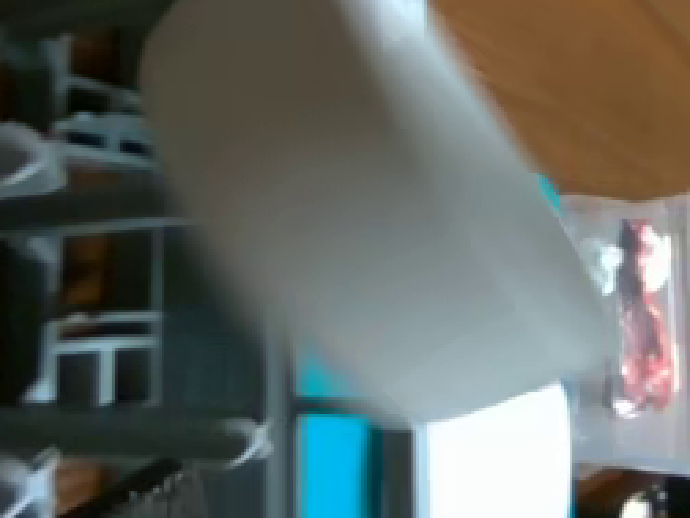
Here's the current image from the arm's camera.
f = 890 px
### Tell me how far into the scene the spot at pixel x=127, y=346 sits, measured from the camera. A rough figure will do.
about 0.27 m

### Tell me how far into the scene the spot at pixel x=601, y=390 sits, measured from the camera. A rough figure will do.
about 0.57 m

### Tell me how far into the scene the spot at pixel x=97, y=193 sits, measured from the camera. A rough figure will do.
about 0.23 m

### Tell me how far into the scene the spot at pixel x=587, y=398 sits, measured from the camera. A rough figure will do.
about 0.57 m

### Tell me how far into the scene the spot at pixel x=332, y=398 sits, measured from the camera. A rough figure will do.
about 0.25 m

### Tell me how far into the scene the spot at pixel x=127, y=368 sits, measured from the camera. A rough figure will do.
about 0.27 m

